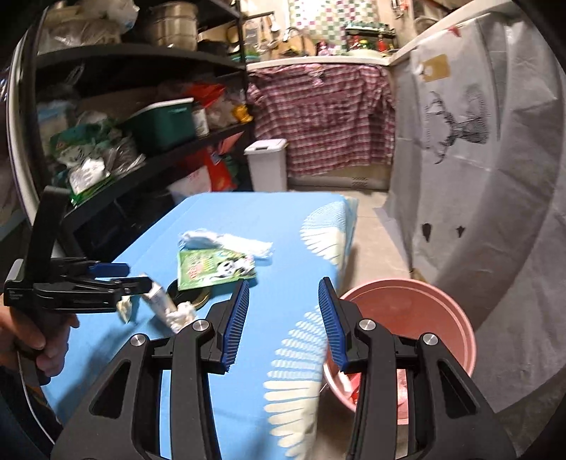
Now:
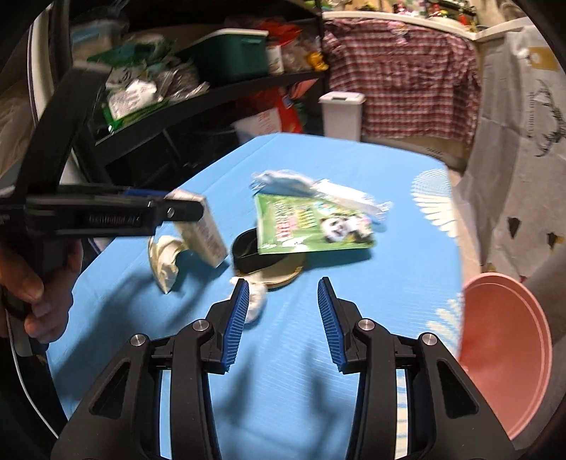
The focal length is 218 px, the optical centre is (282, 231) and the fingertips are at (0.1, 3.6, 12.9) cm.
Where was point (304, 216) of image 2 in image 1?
[207, 263]
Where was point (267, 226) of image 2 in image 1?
[183, 273]
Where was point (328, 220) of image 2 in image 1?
[223, 263]
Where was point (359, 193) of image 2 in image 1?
[248, 241]
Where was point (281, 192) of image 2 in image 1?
[197, 246]
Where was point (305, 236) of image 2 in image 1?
[206, 275]
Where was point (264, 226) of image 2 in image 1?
[181, 272]
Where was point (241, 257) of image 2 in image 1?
[176, 298]
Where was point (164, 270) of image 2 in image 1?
[124, 306]
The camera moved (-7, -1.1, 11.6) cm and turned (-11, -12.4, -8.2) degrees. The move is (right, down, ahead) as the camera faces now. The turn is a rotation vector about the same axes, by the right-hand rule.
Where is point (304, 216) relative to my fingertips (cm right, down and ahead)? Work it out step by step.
Same point in image 1: (207, 263)
Lens distortion: too large to triangulate
Depth ≈ 23.0 cm
Right of the camera = (x − centre x) × depth / focal length = (304 − 282) × 23.0 / 218 = 2.3 cm
Down from the camera = (y − centre y) × depth / focal length = (216 − 231) × 23.0 / 218 = -1.6 cm
Offset = (right, down, depth) − fingertips = (2.3, -1.6, 23.0) − (0.1, 3.6, 12.9) = (2.2, -5.2, 10.1) cm
Between the fingers? no
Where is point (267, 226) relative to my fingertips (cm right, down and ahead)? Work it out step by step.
Same point in image 1: (183, 273)
Lens distortion: too large to triangulate
Depth ≈ 21.7 cm
Right of the camera = (x − centre x) × depth / focal length = (267 − 282) × 21.7 / 218 = -1.5 cm
Down from the camera = (y − centre y) × depth / focal length = (226 − 231) × 21.7 / 218 = -0.5 cm
Offset = (right, down, depth) − fingertips = (-1.5, -0.5, 21.7) − (0.1, 3.6, 12.9) = (-1.6, -4.1, 8.8) cm
Between the fingers? no
